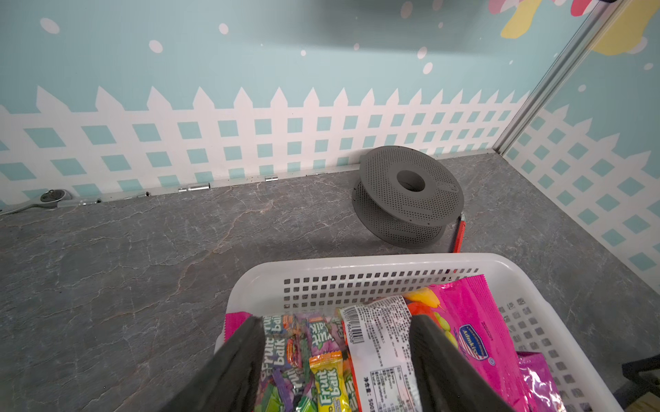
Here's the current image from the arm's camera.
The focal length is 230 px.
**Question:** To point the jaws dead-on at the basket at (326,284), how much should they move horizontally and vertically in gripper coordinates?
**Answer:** left by 8 millimeters and down by 110 millimeters

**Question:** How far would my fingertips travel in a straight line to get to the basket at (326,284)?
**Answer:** about 171 millimeters

